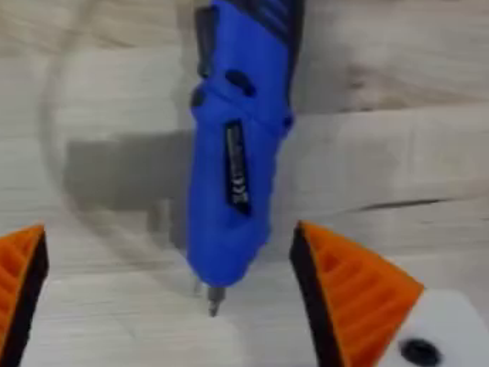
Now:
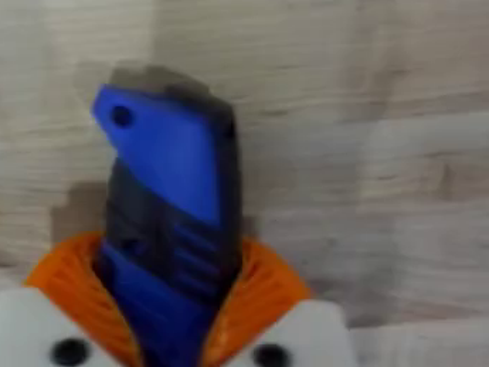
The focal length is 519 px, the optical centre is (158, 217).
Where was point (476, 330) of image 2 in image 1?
[474, 117]
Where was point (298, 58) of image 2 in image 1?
out of view
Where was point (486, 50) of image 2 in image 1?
out of view
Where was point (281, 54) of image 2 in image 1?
out of view
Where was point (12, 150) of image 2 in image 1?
out of view
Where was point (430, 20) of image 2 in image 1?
out of view
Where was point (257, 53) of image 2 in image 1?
out of view
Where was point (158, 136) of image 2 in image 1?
out of view
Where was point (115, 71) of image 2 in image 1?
out of view
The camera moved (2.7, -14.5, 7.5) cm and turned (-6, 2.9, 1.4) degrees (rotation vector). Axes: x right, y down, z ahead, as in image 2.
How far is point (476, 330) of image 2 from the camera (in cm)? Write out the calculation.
In image 1: (474, 117)
Lens distortion: small
Corrected for the turn = (474, 117) rotated by (6, -2.9, -1.4) degrees = (444, 56)
Shift in y = 56 - 330 = -274 px
Pixels from centre = 56 - 217 = -161 px
Depth = (focal length * move down - pixels from centre * move ahead) / shift = (519 * (-14.5) - (-161) * 7.5) / (-274) = (-7525.5 - (-1207.5)) / (-274) = -6318 / (-274) = 23.1 cm
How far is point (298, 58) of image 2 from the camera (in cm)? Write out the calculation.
In image 1: out of view, so can't triangulate
Depth by eye ~ 17.7 cm
